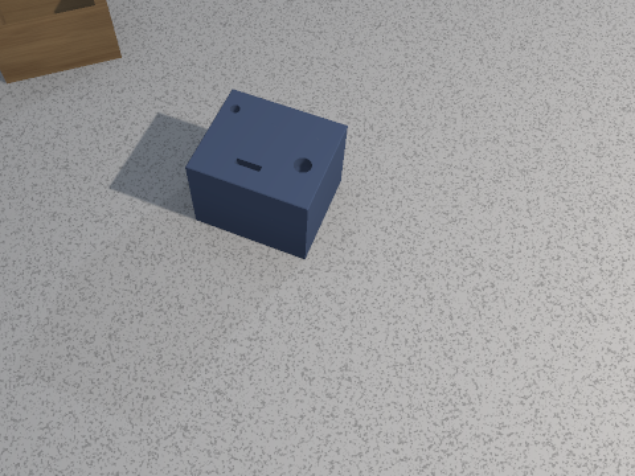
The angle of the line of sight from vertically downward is 30 deg.
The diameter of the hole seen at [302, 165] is 1 centimetre.
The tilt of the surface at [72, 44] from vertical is 0 deg.
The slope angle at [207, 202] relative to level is 90 deg.
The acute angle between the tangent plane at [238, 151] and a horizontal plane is 0 deg.
